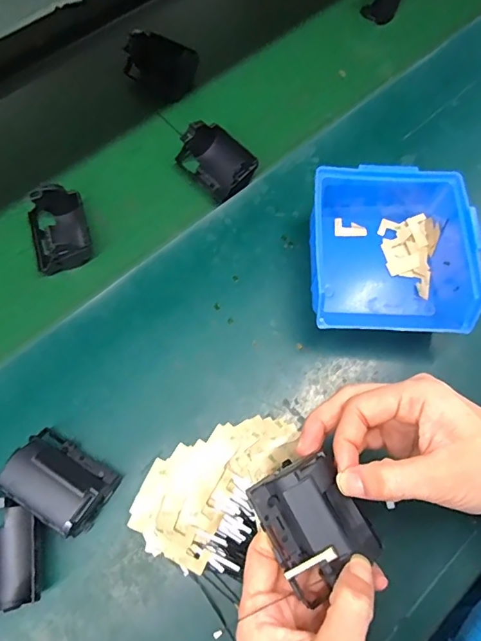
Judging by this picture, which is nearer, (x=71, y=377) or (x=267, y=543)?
(x=267, y=543)

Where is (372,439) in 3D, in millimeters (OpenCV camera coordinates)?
(86, 78, 293)

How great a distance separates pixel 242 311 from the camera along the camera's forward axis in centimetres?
39.0

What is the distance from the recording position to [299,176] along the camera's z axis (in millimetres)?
445

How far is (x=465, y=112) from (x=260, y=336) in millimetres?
348

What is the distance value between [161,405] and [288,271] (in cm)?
16.2

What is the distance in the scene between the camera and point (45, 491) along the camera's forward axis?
0.295 meters

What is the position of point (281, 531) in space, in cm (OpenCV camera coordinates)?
(2.3, 11.9, 25.2)

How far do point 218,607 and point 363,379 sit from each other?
0.200 m

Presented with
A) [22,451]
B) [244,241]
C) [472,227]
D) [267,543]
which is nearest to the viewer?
[267,543]

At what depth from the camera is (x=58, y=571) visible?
0.315 meters

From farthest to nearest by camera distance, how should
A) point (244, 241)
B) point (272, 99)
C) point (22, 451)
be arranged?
1. point (272, 99)
2. point (244, 241)
3. point (22, 451)

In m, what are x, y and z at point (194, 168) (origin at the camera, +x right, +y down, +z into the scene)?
(-0.047, -0.154, 0.453)

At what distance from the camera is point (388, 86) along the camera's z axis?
19.40 inches

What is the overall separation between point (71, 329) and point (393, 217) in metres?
0.308

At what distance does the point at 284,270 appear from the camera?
40.6cm

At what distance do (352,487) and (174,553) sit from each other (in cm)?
14.9

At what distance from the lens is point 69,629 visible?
0.992 feet

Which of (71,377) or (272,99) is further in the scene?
(272,99)

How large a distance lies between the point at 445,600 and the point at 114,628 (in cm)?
23.1

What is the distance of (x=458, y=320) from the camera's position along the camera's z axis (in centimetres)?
35.0

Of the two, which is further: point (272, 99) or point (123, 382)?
point (272, 99)

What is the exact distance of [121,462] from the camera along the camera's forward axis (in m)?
0.344
